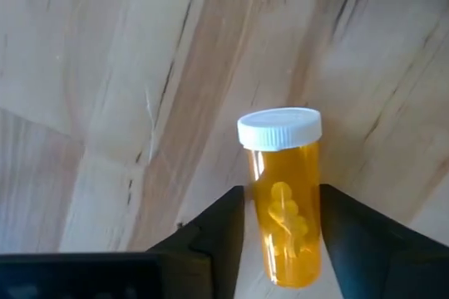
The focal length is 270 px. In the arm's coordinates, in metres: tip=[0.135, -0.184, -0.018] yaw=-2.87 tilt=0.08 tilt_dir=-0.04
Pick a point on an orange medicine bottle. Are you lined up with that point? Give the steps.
Orange medicine bottle: pixel (283, 203)
Where the gripper would land: (286, 195)
Error right in the picture ≈ -0.001 m
Error up in the picture ≈ 0.007 m, after correcting for the viewing angle (in raw pixels, the point is below the landing spot)
Picture right, in the arm's axes = (cos(yaw), sin(yaw)) = (cos(-2.87), sin(-2.87)) = (-0.963, -0.268)
Picture up, in the arm's axes = (-sin(yaw), cos(yaw)) = (0.268, -0.963)
Move = error right * picture right + error up * picture up = -0.001 * (-0.963, -0.268) + 0.007 * (0.268, -0.963) = (0.003, -0.006) m
New position = tip + move = (0.135, -0.184) + (0.003, -0.006) = (0.138, -0.190) m
Distance to move = sqrt(0.003^2 + (-0.006)^2) = 0.007 m
Lined up (within 0.02 m)? 0.007 < 0.02, so yes
